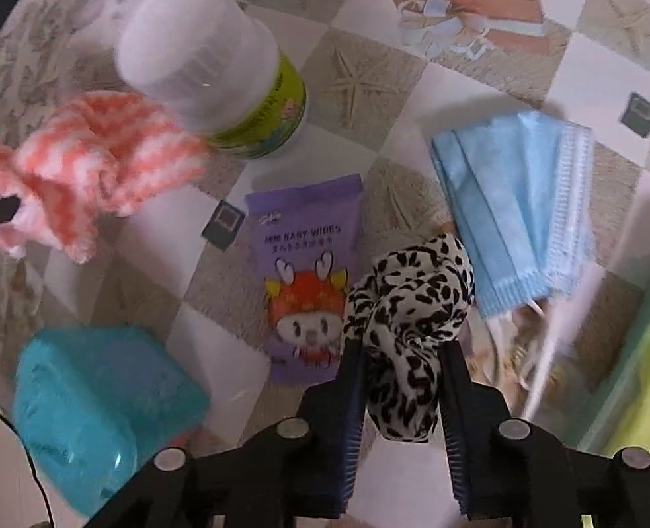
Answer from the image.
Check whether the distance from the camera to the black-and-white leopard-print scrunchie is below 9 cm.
no
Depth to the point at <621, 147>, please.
16.9 cm
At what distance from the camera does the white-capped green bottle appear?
13.4 cm
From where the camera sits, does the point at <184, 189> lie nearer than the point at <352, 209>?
no
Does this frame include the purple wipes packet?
yes
